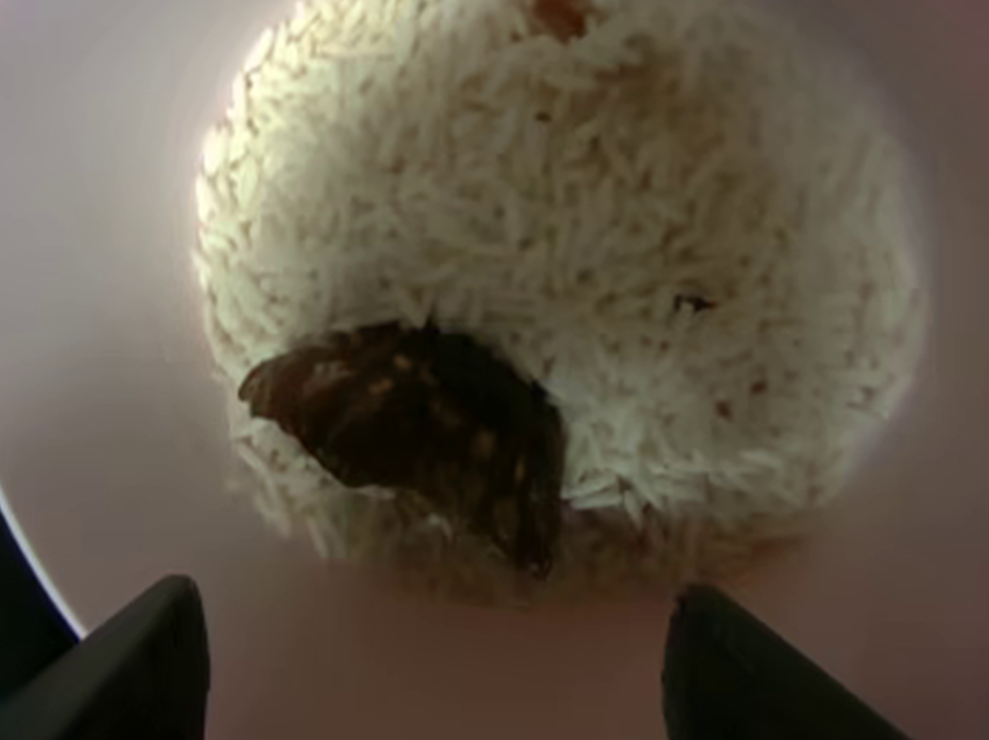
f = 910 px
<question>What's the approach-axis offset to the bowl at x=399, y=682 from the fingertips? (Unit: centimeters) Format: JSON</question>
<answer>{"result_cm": 1.2}</answer>
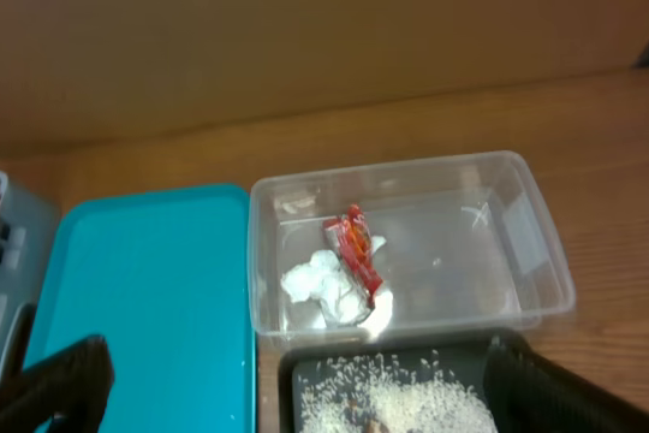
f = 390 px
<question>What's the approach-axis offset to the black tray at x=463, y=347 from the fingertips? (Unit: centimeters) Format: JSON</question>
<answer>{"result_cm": 27.1}</answer>
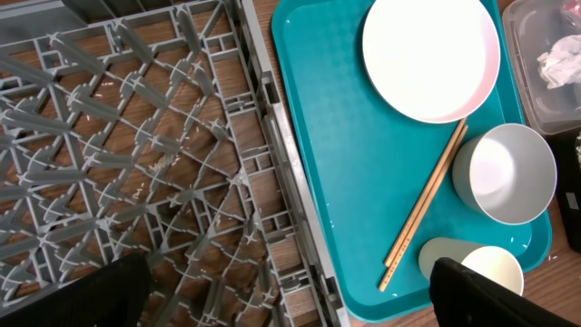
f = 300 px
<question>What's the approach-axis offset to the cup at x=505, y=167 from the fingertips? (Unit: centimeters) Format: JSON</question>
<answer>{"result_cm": 28.1}</answer>
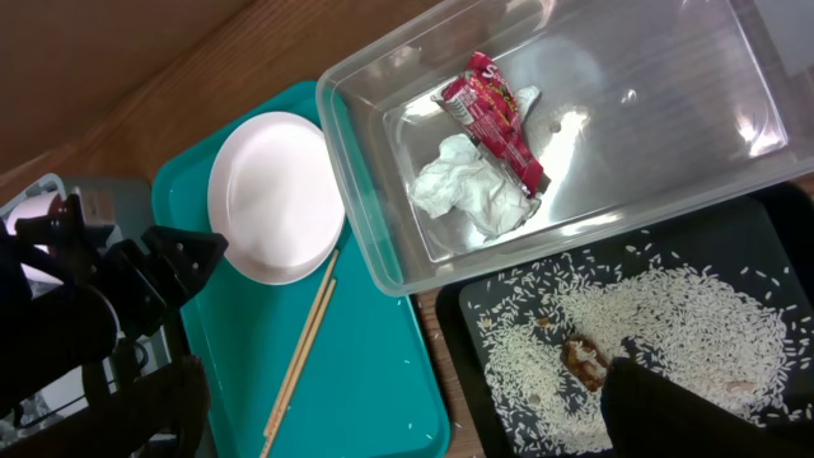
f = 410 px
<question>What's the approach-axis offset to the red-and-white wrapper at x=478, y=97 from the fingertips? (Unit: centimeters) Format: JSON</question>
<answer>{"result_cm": 30.4}</answer>
